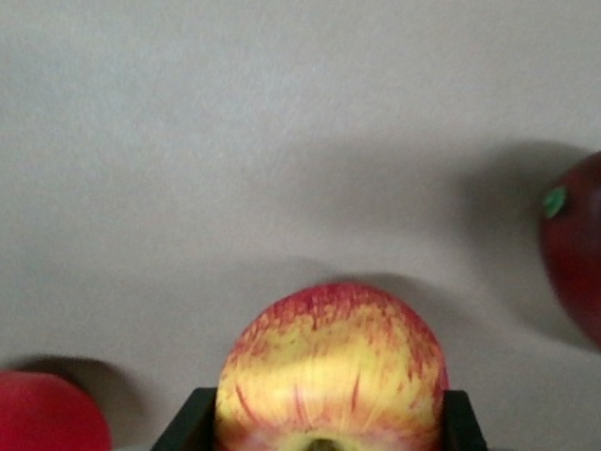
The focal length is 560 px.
Input: Any idea how far the spot at (342, 267) is from the apple at pixel (332, 369)? Roughly is fine.
Output: 7 cm
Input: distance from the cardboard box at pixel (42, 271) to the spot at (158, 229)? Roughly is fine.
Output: I don't see the cardboard box anywhere in the frame.
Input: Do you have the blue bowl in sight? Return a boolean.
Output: false
Input: At what distance from the camera does the spot at (319, 438) appear? Roughly is fine.
Output: 14 cm
